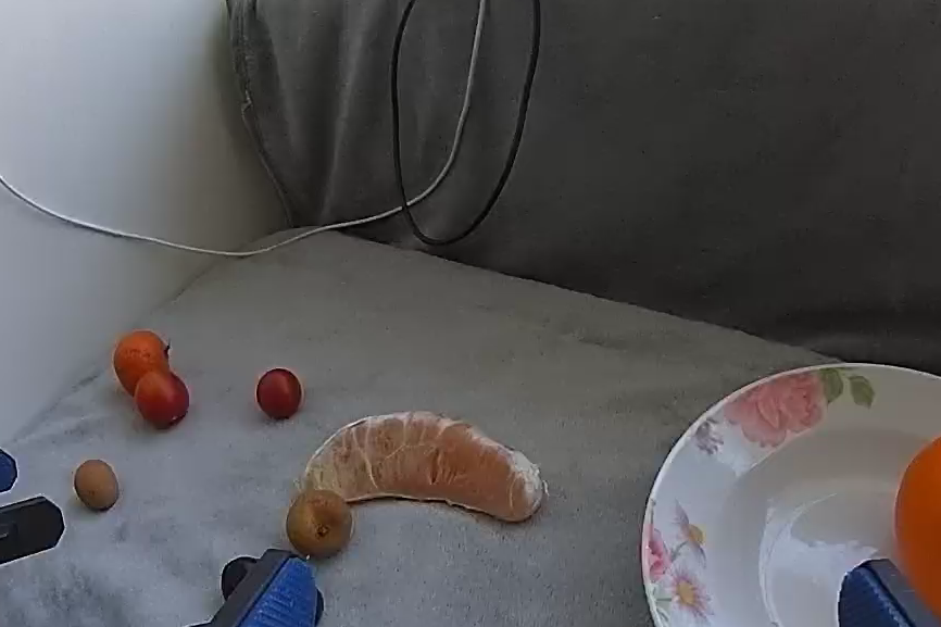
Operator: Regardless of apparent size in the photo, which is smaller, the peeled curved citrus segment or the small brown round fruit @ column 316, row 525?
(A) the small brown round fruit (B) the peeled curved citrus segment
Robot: (A)
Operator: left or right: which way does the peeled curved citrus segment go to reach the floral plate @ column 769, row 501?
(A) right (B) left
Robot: (A)
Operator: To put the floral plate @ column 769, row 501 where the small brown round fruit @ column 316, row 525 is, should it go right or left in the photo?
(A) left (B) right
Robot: (A)
